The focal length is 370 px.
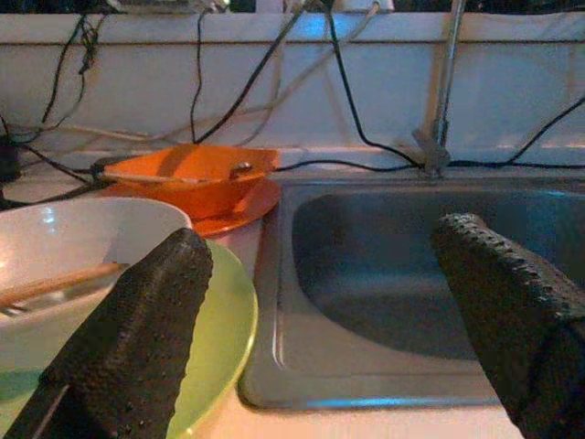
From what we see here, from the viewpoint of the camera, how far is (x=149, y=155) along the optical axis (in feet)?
1.50

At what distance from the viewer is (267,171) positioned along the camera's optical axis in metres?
0.40

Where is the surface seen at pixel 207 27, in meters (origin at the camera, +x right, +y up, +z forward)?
(-0.116, 0.256, 0.496)

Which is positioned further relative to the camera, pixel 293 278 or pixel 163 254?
pixel 293 278

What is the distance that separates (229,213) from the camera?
0.41 m

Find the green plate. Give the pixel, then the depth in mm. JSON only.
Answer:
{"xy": [224, 321], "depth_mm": 233}

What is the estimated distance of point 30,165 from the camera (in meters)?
0.56

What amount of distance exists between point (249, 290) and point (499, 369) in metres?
0.20

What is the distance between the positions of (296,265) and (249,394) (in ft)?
0.51

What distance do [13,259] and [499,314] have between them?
0.28 m

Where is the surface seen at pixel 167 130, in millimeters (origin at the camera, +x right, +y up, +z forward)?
(-192, 132, 558)

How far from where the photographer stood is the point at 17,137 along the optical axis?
55.9 centimetres

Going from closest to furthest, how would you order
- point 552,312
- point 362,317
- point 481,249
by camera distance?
point 552,312, point 481,249, point 362,317

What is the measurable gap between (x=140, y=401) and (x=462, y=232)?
0.259 feet

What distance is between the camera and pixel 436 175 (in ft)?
1.84

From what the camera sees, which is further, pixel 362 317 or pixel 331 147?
pixel 331 147

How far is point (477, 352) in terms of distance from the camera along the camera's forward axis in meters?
0.08

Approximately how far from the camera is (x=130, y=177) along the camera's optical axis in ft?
1.02
